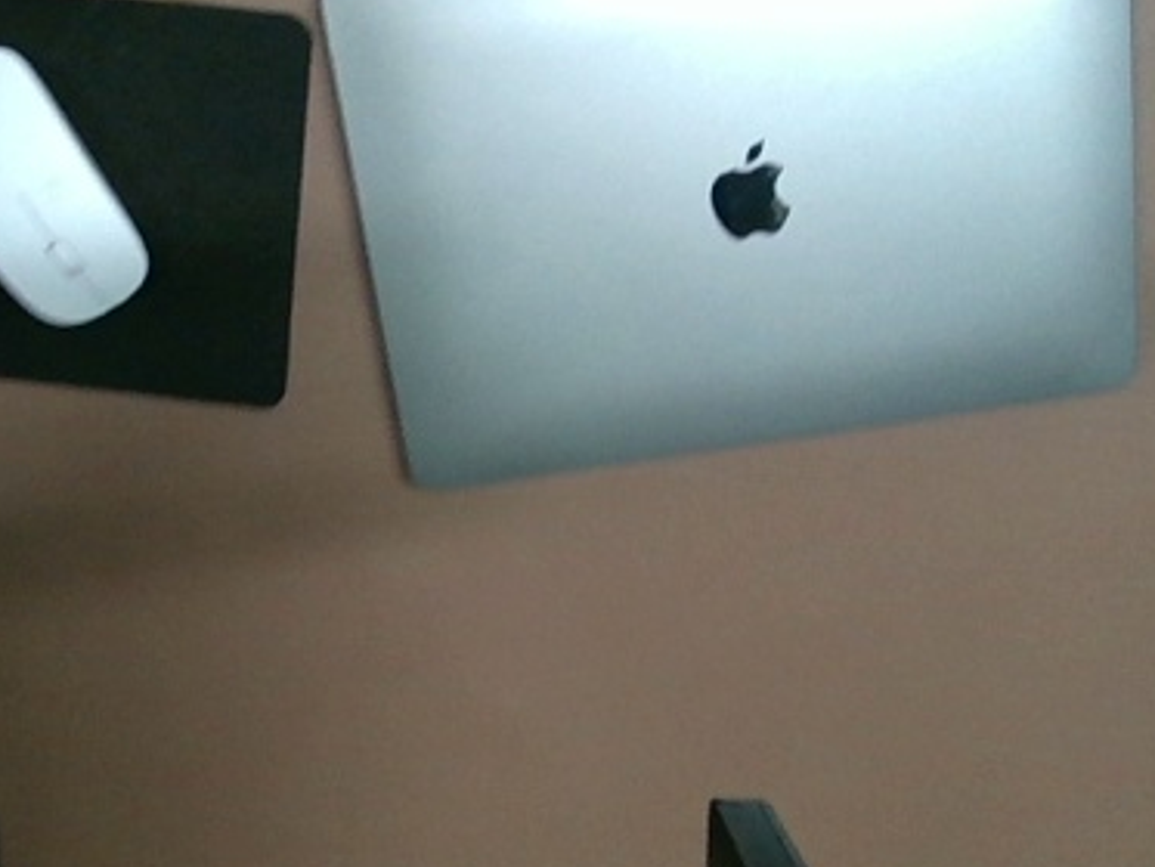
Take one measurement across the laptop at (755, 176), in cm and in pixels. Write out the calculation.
Actual size ~ 30.1 cm
Edge pixels: (368, 243), (1131, 112)
Apparent size = sqrt((1131 - 368)**2 + (243 - 112)**2) = 774 px
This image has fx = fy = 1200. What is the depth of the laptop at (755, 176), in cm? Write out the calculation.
Depth = focal length * actual size / apparent size = 1200 * 30.1 / 774 = 46.7 cm
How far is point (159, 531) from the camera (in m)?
0.525
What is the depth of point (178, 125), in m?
0.477
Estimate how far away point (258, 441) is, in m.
0.513
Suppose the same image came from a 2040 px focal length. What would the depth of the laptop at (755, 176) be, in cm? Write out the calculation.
Depth = focal length * actual size / apparent size = 2040 * 30.1 / 774 = 79.3 cm
